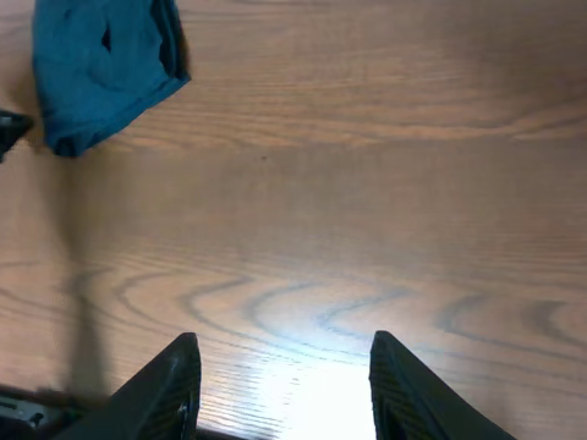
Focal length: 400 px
Prompt: Is the separation between the spot at (418,281) and the camera under 28 inches? Return a boolean.
Response: True

Prompt: Is the separation between the spot at (212,170) and the camera under 34 inches? Return a boolean.
Response: True

Prompt: Is the separation between the spot at (280,20) and the camera under 16 inches? Return a boolean.
Response: False

Prompt: Is the separation between the spot at (119,369) and the camera under 37 inches? Return a boolean.
Response: True

Prompt: Is the separation between the spot at (284,165) and the camera under 33 inches? Return a boolean.
Response: True

Prompt: Is the separation between the spot at (455,265) and the camera under 30 inches? Return a boolean.
Response: True

Prompt: Is the spot at (390,396) less than 2 inches away from where the picture was taken? Return a boolean.
Response: False

